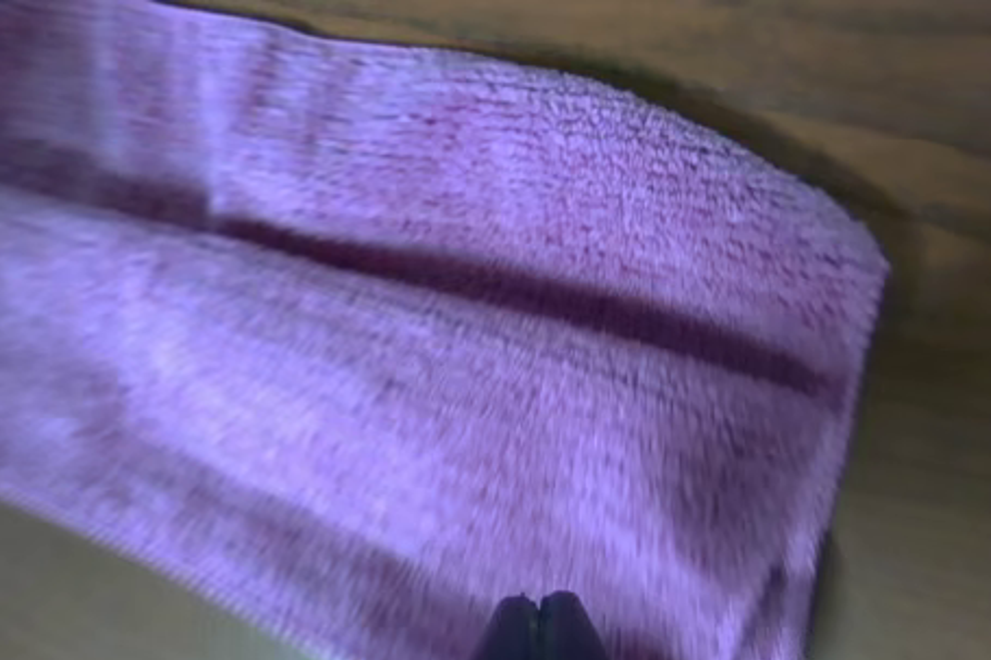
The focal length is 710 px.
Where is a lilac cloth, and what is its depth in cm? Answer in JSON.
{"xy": [369, 319], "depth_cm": 15.8}
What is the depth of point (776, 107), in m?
0.14
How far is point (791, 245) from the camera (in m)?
0.13
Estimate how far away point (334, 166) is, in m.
0.17
